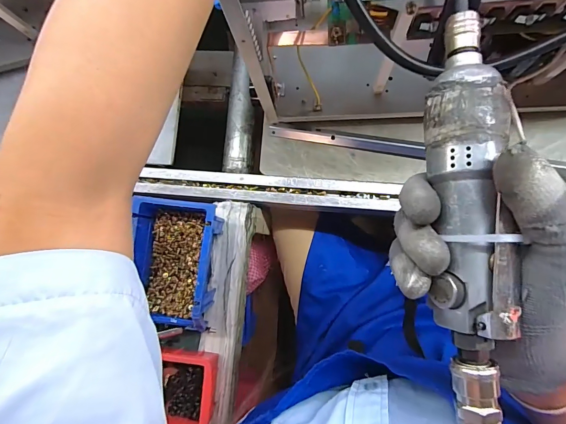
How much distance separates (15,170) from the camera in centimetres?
15.2

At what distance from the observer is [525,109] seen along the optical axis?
18.63 inches

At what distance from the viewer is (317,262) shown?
59.3cm

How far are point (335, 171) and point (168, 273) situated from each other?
0.895 feet

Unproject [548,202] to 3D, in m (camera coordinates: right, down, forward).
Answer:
(0.117, -0.004, 0.147)

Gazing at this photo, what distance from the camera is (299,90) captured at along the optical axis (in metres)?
0.495

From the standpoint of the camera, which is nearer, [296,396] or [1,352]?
[1,352]

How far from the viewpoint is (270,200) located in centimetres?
49.9

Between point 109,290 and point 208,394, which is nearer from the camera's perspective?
point 109,290

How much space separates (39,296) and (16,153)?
0.064m

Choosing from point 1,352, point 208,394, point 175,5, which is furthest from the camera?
point 208,394

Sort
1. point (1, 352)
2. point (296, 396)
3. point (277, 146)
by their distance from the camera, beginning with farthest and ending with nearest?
point (277, 146)
point (296, 396)
point (1, 352)

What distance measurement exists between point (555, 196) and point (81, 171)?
0.213m

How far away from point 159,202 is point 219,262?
0.381 feet

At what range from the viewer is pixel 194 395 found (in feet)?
1.461

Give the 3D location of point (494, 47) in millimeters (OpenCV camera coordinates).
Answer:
(257, -200, 408)

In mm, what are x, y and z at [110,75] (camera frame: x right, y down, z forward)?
(-78, -62, 156)

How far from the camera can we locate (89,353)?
0.155 m

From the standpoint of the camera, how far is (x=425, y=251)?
17.3 centimetres

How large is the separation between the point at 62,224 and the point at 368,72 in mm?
444

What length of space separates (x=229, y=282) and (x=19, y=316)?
0.325 meters

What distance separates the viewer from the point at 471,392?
0.175 meters

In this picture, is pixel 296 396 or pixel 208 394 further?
pixel 208 394
